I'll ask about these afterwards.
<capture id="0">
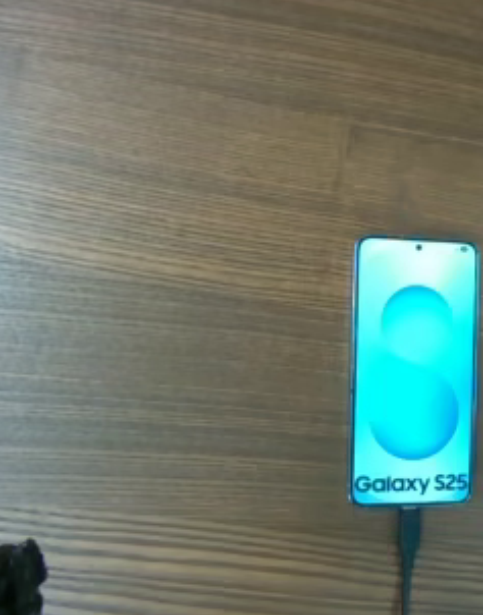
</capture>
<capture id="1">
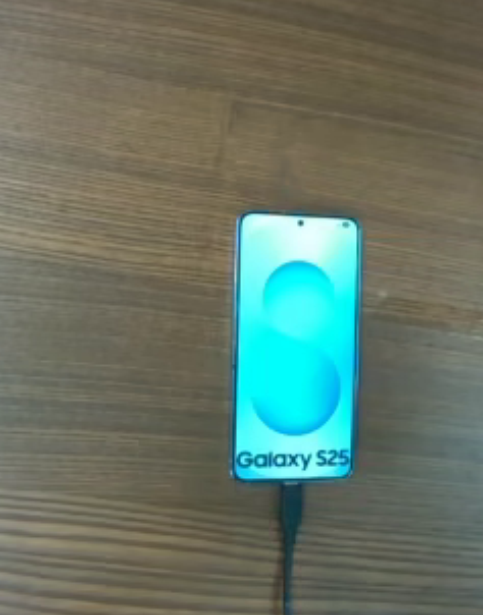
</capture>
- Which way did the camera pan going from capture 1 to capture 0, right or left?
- Left.
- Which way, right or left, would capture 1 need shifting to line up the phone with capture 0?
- Right.
